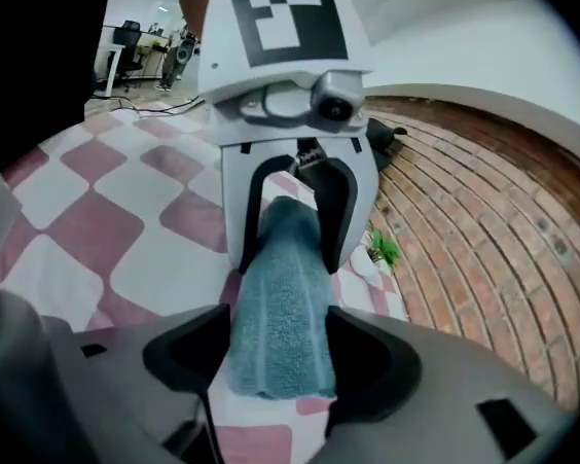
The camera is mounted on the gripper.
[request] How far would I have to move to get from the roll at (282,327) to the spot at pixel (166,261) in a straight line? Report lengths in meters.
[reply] 0.109 m.
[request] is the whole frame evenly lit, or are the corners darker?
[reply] the corners are darker
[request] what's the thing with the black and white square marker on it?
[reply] it's a robot gripper, mostly white with dark fingertips.
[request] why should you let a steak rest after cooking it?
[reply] resting helps the meat hold on to its juices when you cut it.
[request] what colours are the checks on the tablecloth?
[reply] they're white and a dusty pinkish red.
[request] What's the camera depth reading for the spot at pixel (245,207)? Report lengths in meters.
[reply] 0.097 m.
